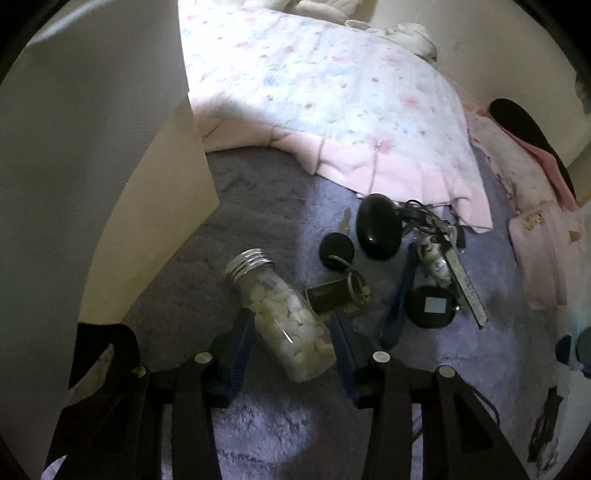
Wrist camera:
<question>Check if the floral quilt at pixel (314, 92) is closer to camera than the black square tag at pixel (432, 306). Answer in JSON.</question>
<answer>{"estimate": false}</answer>
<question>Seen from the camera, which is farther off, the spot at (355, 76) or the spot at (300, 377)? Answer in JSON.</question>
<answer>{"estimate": "spot at (355, 76)"}</answer>
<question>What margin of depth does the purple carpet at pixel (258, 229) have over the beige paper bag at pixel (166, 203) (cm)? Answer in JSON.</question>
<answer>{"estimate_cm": 6.3}</answer>
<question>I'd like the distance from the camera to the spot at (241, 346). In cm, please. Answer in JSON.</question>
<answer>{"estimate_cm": 8.6}</answer>
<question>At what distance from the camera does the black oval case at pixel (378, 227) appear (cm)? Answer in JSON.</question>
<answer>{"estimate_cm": 17.0}</answer>
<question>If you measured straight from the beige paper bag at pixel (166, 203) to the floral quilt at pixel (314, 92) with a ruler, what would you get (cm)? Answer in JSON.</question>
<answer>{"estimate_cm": 18.4}</answer>
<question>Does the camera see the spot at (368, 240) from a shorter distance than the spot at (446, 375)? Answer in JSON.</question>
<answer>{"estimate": false}</answer>
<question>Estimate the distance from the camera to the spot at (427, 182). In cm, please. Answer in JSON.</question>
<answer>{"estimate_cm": 18.7}</answer>
